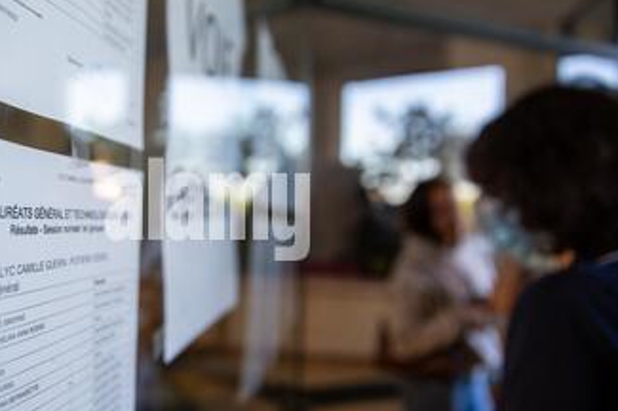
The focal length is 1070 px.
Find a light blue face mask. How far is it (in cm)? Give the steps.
Location: (512, 234)
Edges: (478, 206), (546, 261)
Size in pixels = √((546 − 478)² + (261 − 206)²) = 87 px
True size ≈ 12.1 cm
Depth = focal length × true size ÷ size in pixels = 1070 × 12.1 ÷ 87 = 148.8 cm
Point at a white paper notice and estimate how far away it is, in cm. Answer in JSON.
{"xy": [16, 320], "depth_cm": 72.0}
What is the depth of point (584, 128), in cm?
91.1
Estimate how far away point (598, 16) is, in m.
1.622
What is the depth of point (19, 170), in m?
0.720
